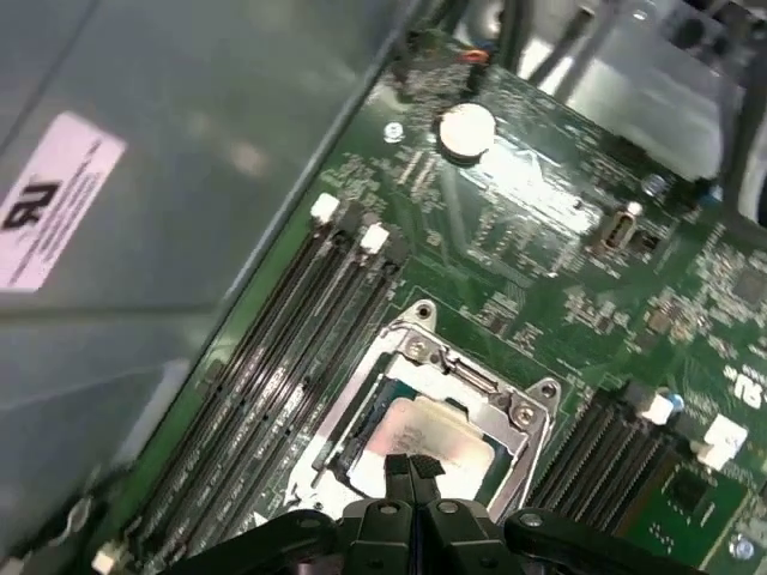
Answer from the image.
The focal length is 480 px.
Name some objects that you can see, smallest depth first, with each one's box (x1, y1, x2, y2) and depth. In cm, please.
1. metal computer case: [0, 0, 416, 558]; 10.4 cm
2. black RAM slot: [207, 237, 407, 544]; 16.5 cm
3. black RAM slot: [605, 438, 682, 534]; 17.3 cm
4. black RAM slot: [562, 418, 635, 521]; 17.5 cm
5. black RAM slot: [581, 435, 657, 528]; 17.6 cm
6. silver CPU processor: [285, 299, 562, 520]; 17.6 cm
7. black RAM slot: [530, 404, 612, 509]; 17.7 cm
8. black RAM slot: [188, 261, 367, 551]; 18.0 cm
9. green motherboard: [96, 35, 767, 575]; 18.1 cm
10. black RAM slot: [158, 234, 350, 561]; 18.1 cm
11. black RAM slot: [139, 261, 324, 540]; 18.2 cm
12. black RAM slot: [139, 226, 330, 540]; 18.2 cm

